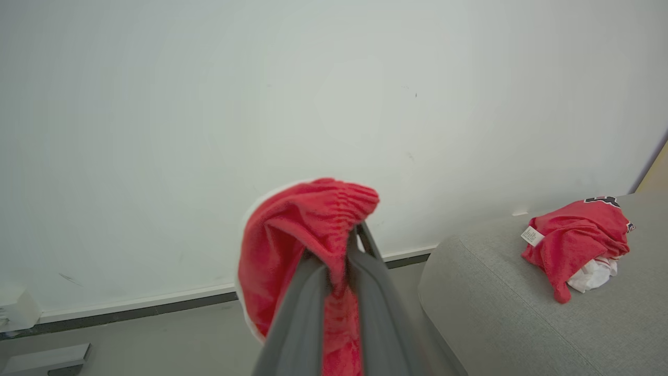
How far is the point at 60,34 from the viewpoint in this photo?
39.1 cm

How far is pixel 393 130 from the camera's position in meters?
0.67

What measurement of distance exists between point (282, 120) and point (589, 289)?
668 millimetres

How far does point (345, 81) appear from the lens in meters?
0.57

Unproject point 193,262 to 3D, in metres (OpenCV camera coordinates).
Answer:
(-0.379, 0.170, 0.680)

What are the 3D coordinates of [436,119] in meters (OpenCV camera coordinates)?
(0.277, -0.217, 0.688)

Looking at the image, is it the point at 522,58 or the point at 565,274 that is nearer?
the point at 565,274

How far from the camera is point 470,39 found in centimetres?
60.8

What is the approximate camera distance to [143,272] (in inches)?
25.54

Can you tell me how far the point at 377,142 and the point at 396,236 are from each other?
35.6 cm

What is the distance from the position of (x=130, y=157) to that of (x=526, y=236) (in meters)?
0.80

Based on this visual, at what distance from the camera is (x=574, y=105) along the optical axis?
816mm

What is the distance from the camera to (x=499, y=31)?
24.28 inches

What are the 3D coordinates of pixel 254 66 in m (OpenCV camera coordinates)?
(-0.160, -0.267, 0.506)

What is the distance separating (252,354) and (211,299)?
22.5 centimetres

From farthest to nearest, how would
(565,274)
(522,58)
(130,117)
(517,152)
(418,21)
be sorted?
(517,152), (522,58), (418,21), (130,117), (565,274)

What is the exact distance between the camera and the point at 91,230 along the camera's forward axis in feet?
1.83

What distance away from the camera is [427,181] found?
78.9 centimetres

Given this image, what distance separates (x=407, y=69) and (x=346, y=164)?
0.886ft

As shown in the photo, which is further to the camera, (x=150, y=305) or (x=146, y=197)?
(x=150, y=305)

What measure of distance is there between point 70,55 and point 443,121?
81.4 centimetres

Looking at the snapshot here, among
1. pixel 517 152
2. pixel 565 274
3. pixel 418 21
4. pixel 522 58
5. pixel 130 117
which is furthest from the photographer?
pixel 517 152
